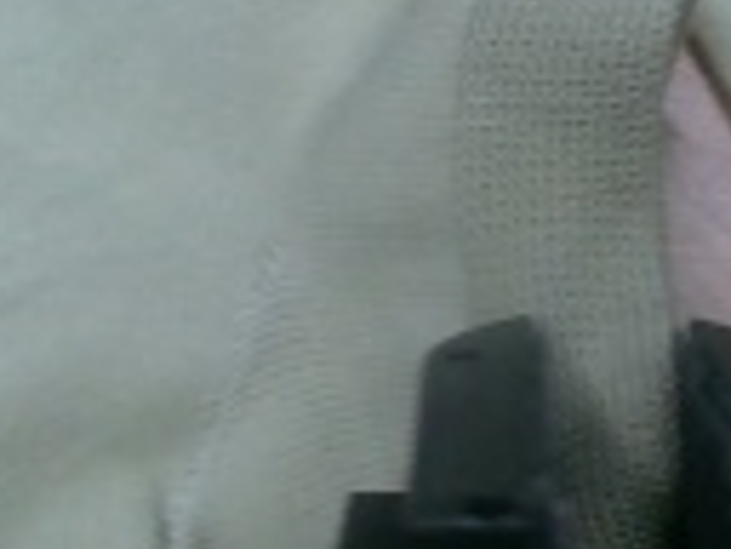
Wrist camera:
How much more distant than the ribbed cuff near <568, 122> is the spot at pixel <299, 14>?
It's 35 millimeters deeper.

For this image, determine the depth of the spot at pixel <276, 494>.
Maybe 96 millimeters.

How far away does the spot at pixel <179, 437> sit from the point where this was shot?
Somewhere near 104 millimeters.

Can you tell how far the spot at pixel <82, 431> is from the camera?
Depth: 119 millimeters.

Depth estimate for the spot at pixel <636, 88>, please.
97 millimeters, roughly.

How far is the spot at pixel <408, 31> from me, looking through this camera?
Looks like 117 millimeters.

